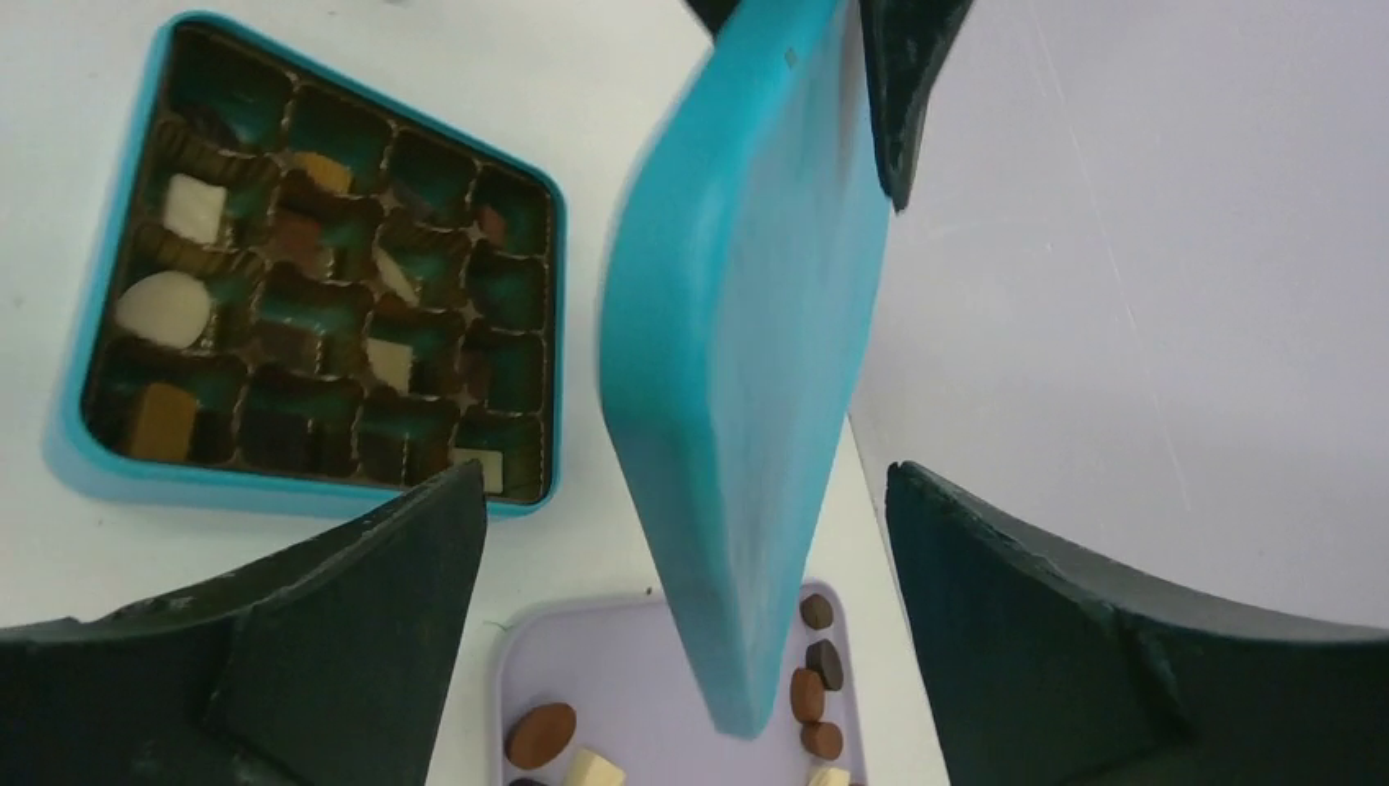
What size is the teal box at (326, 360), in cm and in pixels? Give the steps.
Real span: about 18.9 cm
Edge pixels: (287, 513), (392, 103)
Span in the image = sqrt((392 - 287)^2 + (513 - 103)^2) = 423 px
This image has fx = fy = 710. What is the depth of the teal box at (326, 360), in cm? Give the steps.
Distance = focal length * real span / span in the image = 710 * 18.9 / 423 = 31.7 cm
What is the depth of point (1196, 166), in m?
0.494
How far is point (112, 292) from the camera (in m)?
0.229
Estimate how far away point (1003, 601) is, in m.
0.094
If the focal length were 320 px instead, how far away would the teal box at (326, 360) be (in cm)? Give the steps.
Distance = focal length * real span / span in the image = 320 * 18.9 / 423 = 14.3 cm
